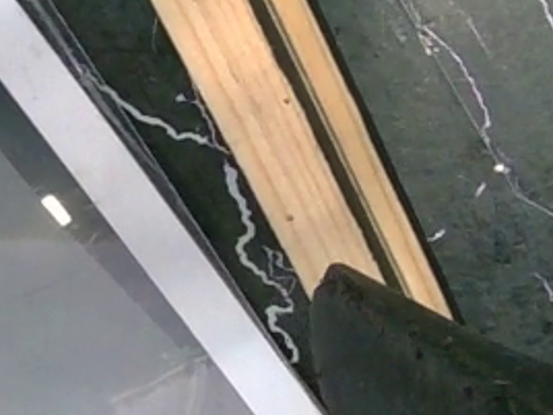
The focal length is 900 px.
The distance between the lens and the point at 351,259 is 18 centimetres.
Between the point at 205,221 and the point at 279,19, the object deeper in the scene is the point at 205,221.
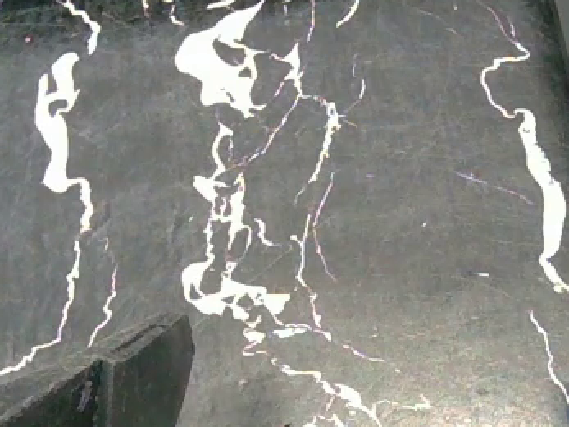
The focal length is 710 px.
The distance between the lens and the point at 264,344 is 19 centimetres.
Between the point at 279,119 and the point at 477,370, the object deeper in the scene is the point at 279,119.
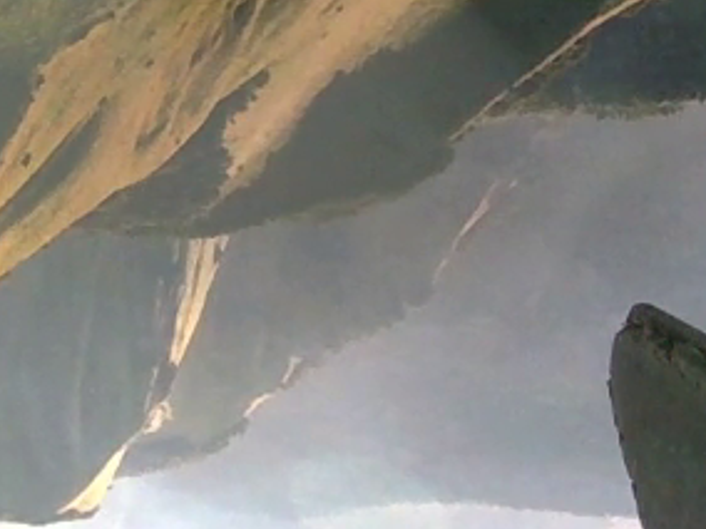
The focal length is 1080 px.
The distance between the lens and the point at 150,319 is 21 centimetres.
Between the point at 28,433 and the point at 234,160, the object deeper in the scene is the point at 28,433.
